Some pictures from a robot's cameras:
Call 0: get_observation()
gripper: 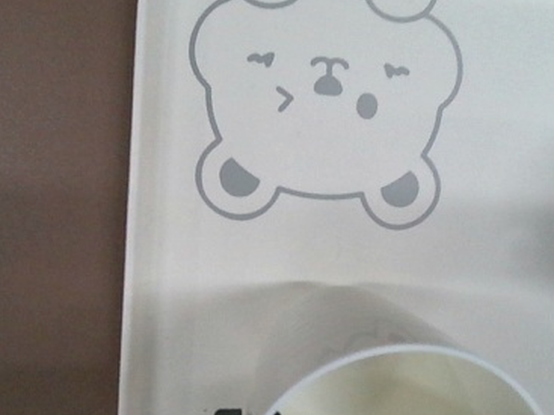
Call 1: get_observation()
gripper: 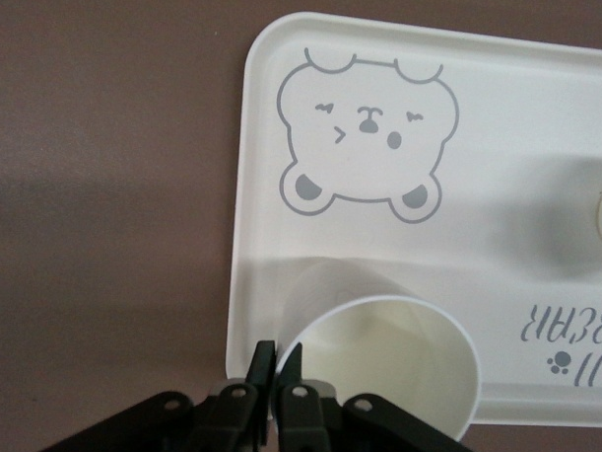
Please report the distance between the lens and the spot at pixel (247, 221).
Approximately 21.3 cm.
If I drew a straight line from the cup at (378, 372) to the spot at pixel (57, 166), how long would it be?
Approximately 20.3 cm.
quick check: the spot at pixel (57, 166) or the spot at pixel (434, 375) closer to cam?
The spot at pixel (434, 375).
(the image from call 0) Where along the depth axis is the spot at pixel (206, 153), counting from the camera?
Approximately 22.0 cm.
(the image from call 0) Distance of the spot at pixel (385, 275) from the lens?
Approximately 22.8 cm.
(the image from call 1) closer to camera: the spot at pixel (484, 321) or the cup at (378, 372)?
The cup at (378, 372).
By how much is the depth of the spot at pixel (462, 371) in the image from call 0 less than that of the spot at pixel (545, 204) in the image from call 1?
3.9 cm.
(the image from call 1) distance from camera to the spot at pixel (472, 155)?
Approximately 22.1 cm.
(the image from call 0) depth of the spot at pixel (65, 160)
Approximately 21.8 cm.
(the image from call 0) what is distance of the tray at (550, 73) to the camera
Approximately 23.1 cm.
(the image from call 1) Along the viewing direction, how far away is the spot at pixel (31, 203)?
Approximately 20.7 cm.
